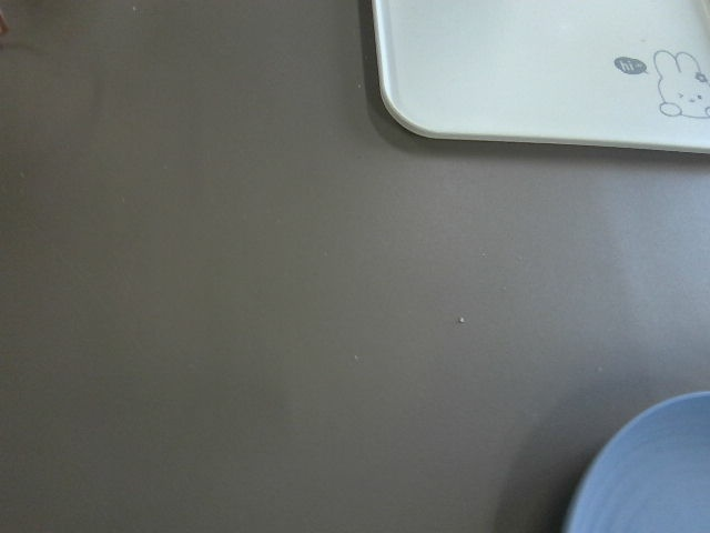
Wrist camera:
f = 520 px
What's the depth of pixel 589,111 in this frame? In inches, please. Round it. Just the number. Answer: 14
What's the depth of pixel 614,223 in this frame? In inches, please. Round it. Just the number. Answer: 13
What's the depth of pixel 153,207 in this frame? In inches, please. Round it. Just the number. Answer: 11
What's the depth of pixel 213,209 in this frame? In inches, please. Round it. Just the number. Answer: 11
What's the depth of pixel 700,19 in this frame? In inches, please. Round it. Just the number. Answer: 17
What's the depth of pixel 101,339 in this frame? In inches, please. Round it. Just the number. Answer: 10
